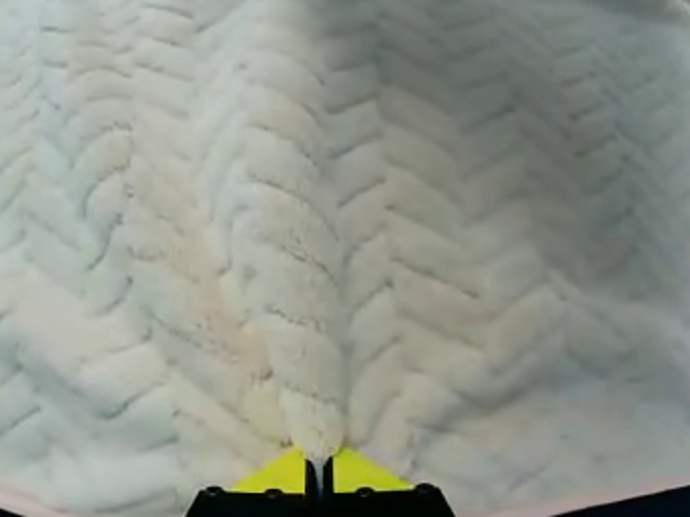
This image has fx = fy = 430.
(1) does the spot at 630,199 sit further than 70 millimeters away from the lens
True or false?
Solution: True.
(2) Depth reading at the spot at 1,219? Roughly is fine.
Solution: The camera is 117 millimeters from the spot at 1,219.
(3) Which is farther away in this picture, the spot at 390,487 or the spot at 562,329?
Solution: The spot at 562,329 is the farther one.
(4) camera to the spot at 586,29 longer than camera to the spot at 588,249? True or false?
Solution: True.
(5) distance from camera to the spot at 43,71? Roughly is fine.
Solution: It's 132 millimeters away.
(6) For the log: distance between the spot at 390,487 and the spot at 586,29? Roughly is fine.
Solution: Approximately 221 millimeters.
